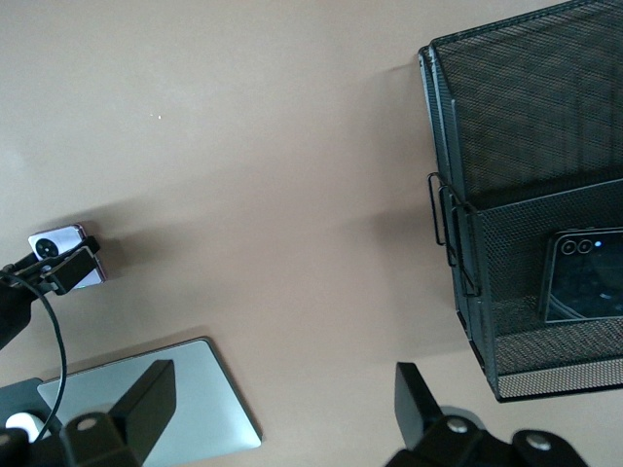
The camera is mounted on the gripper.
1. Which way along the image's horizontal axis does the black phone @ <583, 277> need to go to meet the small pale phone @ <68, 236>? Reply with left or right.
left
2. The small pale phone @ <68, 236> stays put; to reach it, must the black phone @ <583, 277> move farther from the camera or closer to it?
farther
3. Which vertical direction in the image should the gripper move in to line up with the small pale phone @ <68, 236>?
up
